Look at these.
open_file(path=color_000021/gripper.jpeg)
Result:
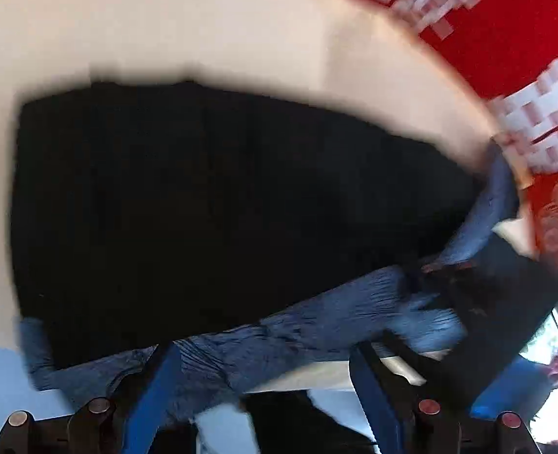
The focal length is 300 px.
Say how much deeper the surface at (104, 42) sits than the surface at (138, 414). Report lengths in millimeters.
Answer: 115
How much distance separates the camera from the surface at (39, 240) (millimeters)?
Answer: 135
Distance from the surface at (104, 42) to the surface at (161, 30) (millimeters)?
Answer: 51
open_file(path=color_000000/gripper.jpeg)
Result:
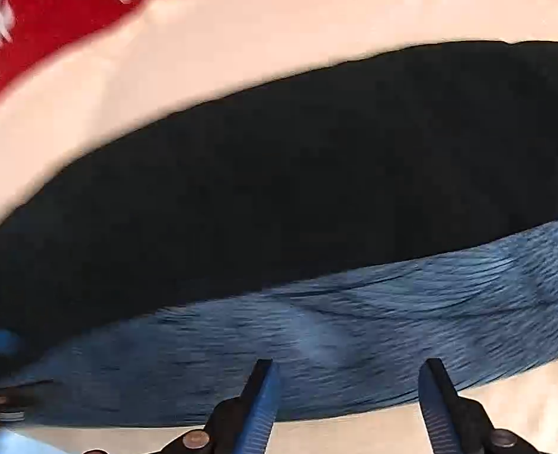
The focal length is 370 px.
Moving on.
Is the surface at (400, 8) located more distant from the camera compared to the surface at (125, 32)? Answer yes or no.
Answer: no
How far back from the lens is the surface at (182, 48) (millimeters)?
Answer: 328
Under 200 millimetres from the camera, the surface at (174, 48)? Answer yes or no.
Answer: no
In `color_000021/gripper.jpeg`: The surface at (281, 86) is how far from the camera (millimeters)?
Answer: 257
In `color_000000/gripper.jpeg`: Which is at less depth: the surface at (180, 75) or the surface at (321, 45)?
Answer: surface at (321, 45)
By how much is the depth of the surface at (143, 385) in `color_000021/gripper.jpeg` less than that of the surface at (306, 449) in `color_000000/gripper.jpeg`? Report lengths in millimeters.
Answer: 117
